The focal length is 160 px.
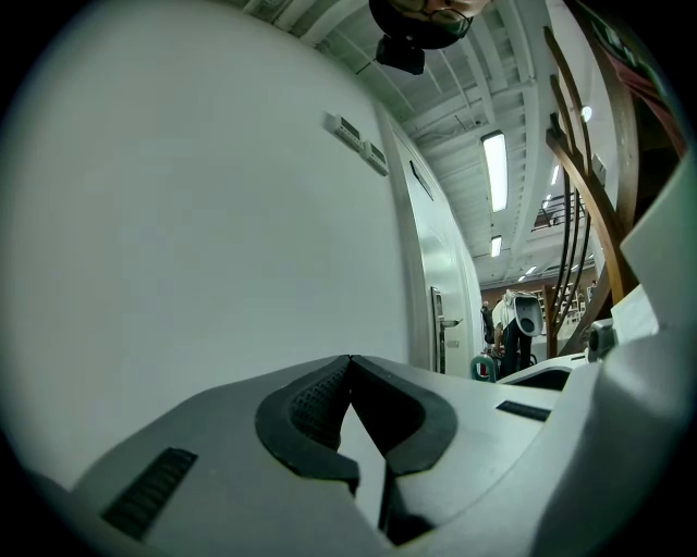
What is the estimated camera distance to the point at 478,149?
111.8cm

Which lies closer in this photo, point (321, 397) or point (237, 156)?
point (321, 397)

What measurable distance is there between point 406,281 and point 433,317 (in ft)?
0.727

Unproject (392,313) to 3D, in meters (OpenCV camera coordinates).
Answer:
(0.087, 0.073, 0.317)

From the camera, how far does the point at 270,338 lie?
147 millimetres

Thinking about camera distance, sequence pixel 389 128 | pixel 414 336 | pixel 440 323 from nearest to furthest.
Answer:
pixel 414 336
pixel 440 323
pixel 389 128

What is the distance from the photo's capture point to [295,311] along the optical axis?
174 millimetres

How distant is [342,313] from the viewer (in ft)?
0.731

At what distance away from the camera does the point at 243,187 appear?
152mm

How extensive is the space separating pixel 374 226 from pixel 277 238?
217mm

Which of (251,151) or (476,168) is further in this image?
(476,168)

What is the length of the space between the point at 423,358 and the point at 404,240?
0.310 m

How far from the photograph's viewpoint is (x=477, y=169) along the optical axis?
51.15 inches

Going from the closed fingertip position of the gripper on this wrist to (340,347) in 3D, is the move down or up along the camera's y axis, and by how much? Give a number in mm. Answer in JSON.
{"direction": "down", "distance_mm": 40}

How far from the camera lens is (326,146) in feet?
0.899

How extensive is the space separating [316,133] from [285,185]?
0.582ft

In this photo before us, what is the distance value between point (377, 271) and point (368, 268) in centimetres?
2.7

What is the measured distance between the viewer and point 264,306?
5.91 inches

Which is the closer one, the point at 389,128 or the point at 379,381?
the point at 379,381

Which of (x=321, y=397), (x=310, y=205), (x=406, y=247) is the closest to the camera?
(x=321, y=397)

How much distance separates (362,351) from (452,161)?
6.648 feet

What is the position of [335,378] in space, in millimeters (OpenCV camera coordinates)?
(-7, 56, 82)

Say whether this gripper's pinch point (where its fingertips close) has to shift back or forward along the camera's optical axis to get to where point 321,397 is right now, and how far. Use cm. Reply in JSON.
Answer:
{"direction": "back", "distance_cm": 3.9}

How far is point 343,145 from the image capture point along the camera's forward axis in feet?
1.052

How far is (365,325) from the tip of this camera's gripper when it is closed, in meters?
0.145

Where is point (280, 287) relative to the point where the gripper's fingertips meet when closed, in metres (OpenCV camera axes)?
(-0.081, -0.043, 0.057)

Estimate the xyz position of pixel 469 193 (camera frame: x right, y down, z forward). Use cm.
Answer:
(144.3, -101.2, 157.4)
